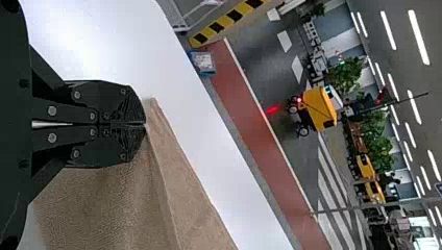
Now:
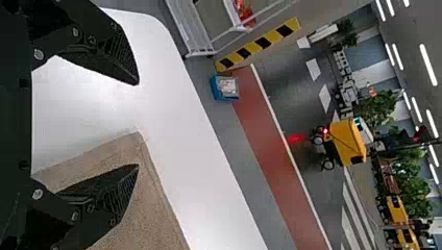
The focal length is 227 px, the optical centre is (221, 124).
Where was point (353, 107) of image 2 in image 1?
[324, 76]
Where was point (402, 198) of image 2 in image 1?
[370, 156]
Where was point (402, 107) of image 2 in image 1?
[368, 73]
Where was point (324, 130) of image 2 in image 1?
[298, 99]
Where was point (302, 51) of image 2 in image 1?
[273, 23]
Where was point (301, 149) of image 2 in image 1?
[278, 119]
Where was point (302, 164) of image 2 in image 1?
[280, 133]
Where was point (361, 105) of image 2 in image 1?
[330, 74]
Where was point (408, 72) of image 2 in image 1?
[371, 38]
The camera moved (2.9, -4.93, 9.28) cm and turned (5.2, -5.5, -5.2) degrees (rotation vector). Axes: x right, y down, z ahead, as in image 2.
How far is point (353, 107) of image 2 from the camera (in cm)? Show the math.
In image 1: (324, 76)
Lens distortion: small
Corrected for the turn = (324, 76) rotated by (-5.2, 5.5, 5.2) degrees = (353, 106)
Disparity in y = 106 − 107 = -1 px, too small to triangulate
Estimated depth ≈ 817.2 cm
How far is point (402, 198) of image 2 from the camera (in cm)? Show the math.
In image 1: (370, 156)
Lens distortion: small
Corrected for the turn = (370, 156) rotated by (-5.2, 5.5, 5.2) degrees = (402, 196)
Disparity in y = 196 − 198 = -2 px, too small to triangulate
Estimated depth ≈ 834.6 cm
